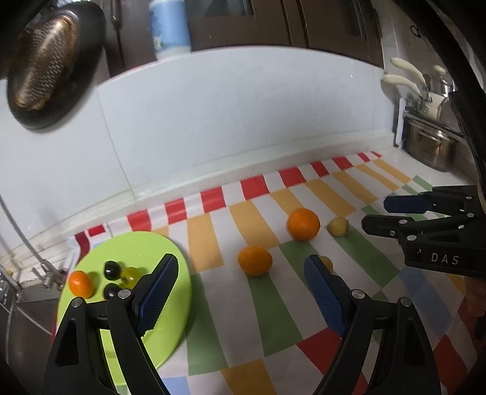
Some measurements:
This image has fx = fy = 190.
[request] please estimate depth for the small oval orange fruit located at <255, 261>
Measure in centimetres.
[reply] 18.1 centimetres
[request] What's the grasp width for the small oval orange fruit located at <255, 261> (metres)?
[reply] 0.035 metres
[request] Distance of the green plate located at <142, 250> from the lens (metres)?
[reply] 0.228 metres
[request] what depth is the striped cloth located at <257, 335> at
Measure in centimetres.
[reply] 13.9 centimetres
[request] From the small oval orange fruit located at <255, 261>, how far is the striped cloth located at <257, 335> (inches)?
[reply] 2.9 inches
